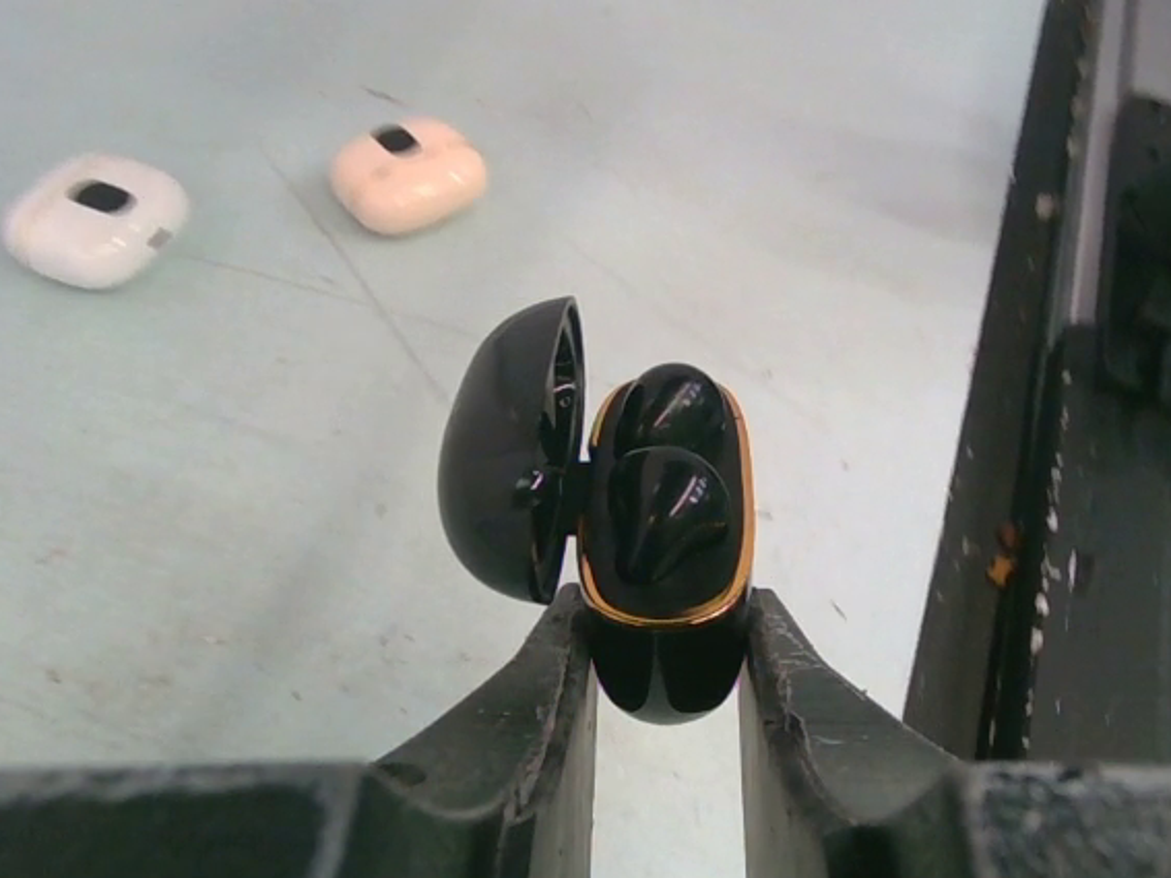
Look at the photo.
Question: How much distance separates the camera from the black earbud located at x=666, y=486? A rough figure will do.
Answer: Approx. 12 cm.

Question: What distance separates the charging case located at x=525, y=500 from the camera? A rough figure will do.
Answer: Approx. 10 cm.

